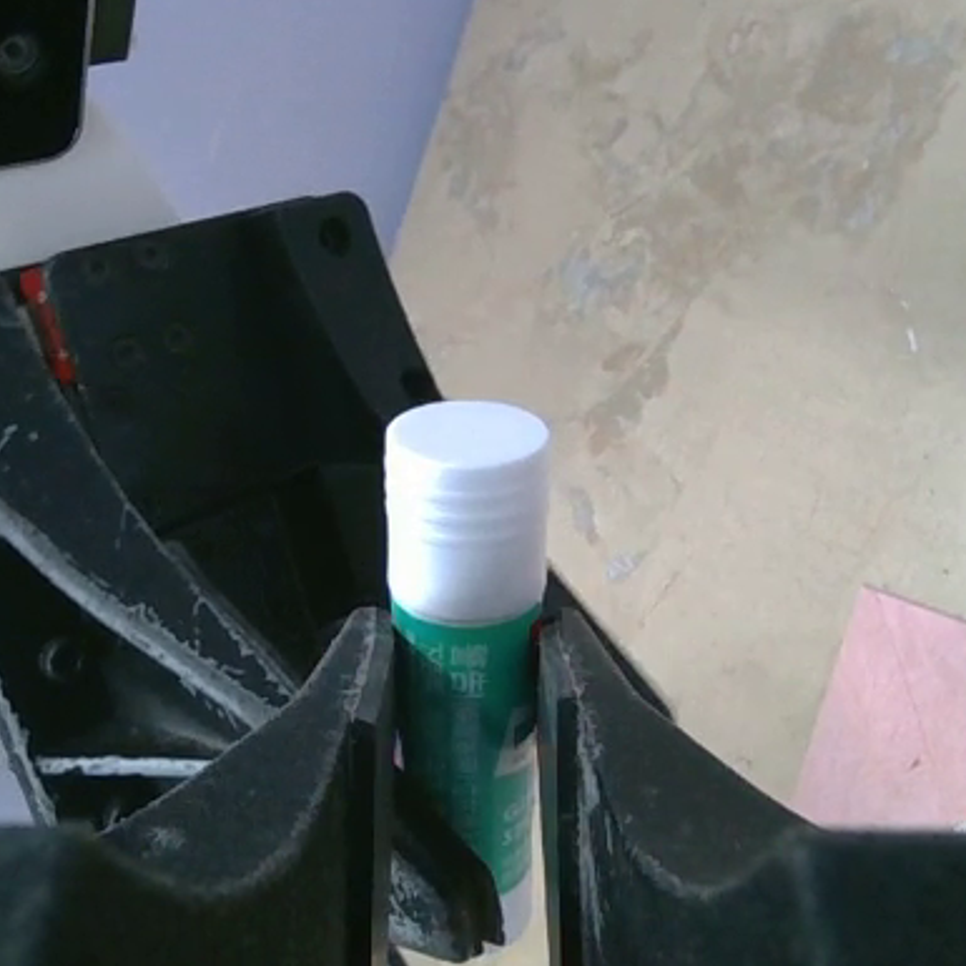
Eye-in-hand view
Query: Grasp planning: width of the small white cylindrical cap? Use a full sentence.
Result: The small white cylindrical cap is approximately 1.9 cm in width.
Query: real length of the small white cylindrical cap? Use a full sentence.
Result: The actual length of the small white cylindrical cap is close to 2.7 cm.
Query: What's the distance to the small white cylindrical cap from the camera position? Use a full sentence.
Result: In camera coordinates, the small white cylindrical cap has a depth of 12.6 cm.
